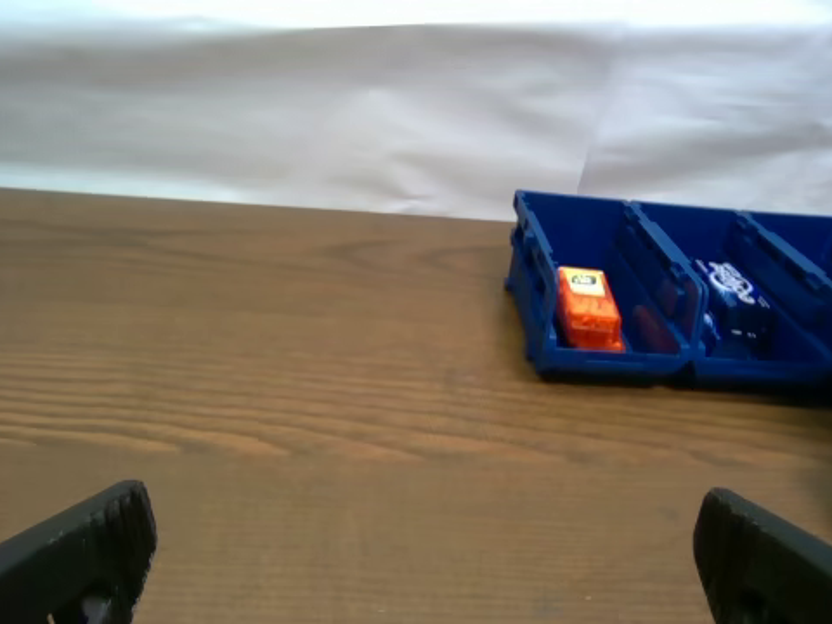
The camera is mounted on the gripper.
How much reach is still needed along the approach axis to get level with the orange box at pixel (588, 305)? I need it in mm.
294mm
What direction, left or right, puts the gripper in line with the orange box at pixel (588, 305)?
Right
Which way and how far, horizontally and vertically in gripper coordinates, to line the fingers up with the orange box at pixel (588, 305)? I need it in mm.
105mm to the right, 98mm down
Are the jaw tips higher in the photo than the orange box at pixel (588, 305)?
No
